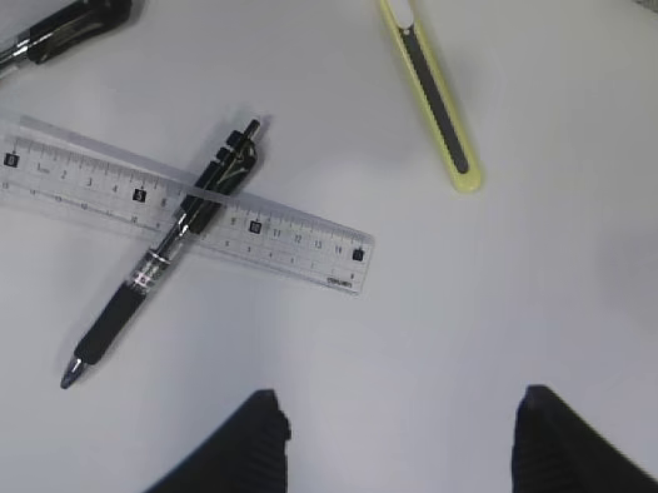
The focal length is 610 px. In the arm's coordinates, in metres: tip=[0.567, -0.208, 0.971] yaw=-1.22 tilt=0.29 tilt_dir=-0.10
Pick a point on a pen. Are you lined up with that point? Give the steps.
Pen: pixel (164, 252)
Where the gripper would land: (342, 268)
Error right in the picture ≈ -0.080 m
Error up in the picture ≈ 0.010 m
Picture right, in the arm's axes = (cos(yaw), sin(yaw)) = (cos(-1.22), sin(-1.22)) = (0.344, -0.939)
Picture up, in the arm's axes = (-sin(yaw), cos(yaw)) = (0.939, 0.344)
Move = error right · picture right + error up · picture up = -0.080 · (0.344, -0.939) + 0.010 · (0.939, 0.344) = (-0.018, 0.079) m
New position = tip + move = (0.567, -0.208) + (-0.018, 0.079) = (0.549, -0.129) m
Length of the move = √((-0.018)² + 0.079²) = 0.081 m
Lined up (within 0.02 m)? 0.081 ≥ 0.02, so no
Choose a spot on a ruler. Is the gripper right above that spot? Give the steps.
Ruler: pixel (188, 208)
Where the gripper would land: (342, 268)
Error right in the picture ≈ -0.069 m
Error up in the picture ≈ 0.030 m
Picture right, in the arm's axes = (cos(yaw), sin(yaw)) = (cos(-1.22), sin(-1.22)) = (0.344, -0.939)
Picture up, in the arm's axes = (-sin(yaw), cos(yaw)) = (0.939, 0.344)
Move = error right · picture right + error up · picture up = -0.069 · (0.344, -0.939) + 0.030 · (0.939, 0.344) = (0.004, 0.075) m
New position = tip + move = (0.567, -0.208) + (0.004, 0.075) = (0.571, -0.133) m
Length of the move = √(0.004² + 0.075²) = 0.075 m
Lined up (within 0.02 m)? 0.075 ≥ 0.02, so no
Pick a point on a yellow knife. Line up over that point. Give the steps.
Yellow knife: pixel (432, 100)
Where the gripper would land: (342, 268)
Error right in the picture ≈ 0.044 m
Error up in the picture ≈ 0.079 m
Picture right, in the arm's axes = (cos(yaw), sin(yaw)) = (cos(-1.22), sin(-1.22)) = (0.344, -0.939)
Picture up, in the arm's axes = (-sin(yaw), cos(yaw)) = (0.939, 0.344)
Move = error right · picture right + error up · picture up = 0.044 · (0.344, -0.939) + 0.079 · (0.939, 0.344) = (0.089, -0.014) m
New position = tip + move = (0.567, -0.208) + (0.089, -0.014) = (0.656, -0.222) m
Length of the move = √(0.089² + (-0.014)²) = 0.090 m
Lined up before moving (within 0.02 m)? 0.090 ≥ 0.02, so no
